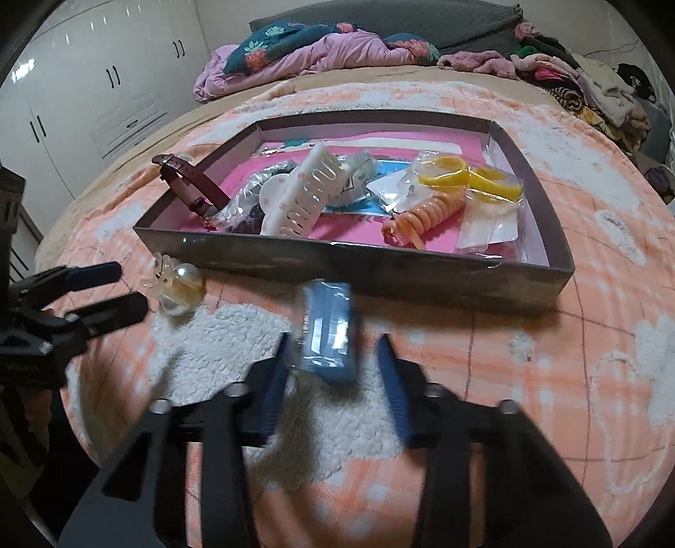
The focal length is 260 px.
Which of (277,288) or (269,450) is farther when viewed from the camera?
(277,288)

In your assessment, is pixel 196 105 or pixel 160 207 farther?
pixel 196 105

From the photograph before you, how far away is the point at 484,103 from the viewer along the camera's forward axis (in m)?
0.396

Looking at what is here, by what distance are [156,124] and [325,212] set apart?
255.9cm

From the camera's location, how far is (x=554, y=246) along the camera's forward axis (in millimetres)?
102

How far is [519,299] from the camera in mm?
102

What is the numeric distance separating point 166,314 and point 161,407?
0.386 feet

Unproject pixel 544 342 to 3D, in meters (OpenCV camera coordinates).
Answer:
(0.109, 0.034, 0.099)

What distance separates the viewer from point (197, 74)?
1.747m

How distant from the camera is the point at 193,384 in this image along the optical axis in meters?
0.123

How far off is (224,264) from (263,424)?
11.7 cm

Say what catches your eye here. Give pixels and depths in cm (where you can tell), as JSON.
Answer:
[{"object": "orange coil tie", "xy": [426, 215]}, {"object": "small blue packet", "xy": [327, 333], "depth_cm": 10.3}]

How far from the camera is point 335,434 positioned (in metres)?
0.100

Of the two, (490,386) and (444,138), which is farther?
(444,138)

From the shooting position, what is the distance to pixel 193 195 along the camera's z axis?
0.208 m

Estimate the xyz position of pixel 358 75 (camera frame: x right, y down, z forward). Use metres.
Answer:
(0.091, -0.797, 0.794)

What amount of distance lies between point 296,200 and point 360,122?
191 millimetres

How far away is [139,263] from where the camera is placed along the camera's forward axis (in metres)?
0.198
